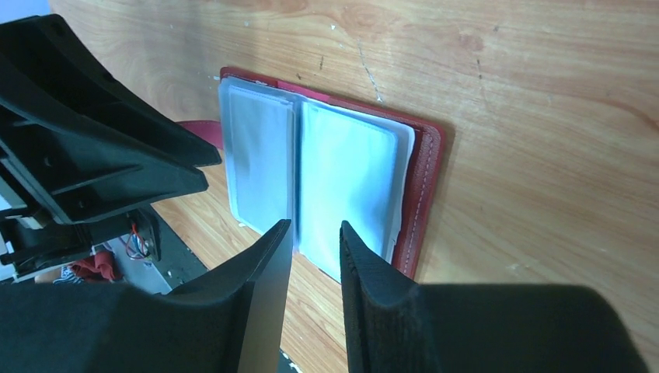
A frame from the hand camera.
| depth to the surface at (548,172) (cm) | 10.6 |
| camera range to the surface at (528,151) (cm) | 10.8 |
| Euclidean distance the surface at (212,293) to the surface at (548,172) (cm) | 10.5 |
| the surface at (263,44) camera distance (cm) | 18.7 |
| the surface at (263,44)–the surface at (528,151) distance (cm) | 14.5 |
| Distance (the surface at (577,98), the surface at (228,112)) (cm) | 17.3 |
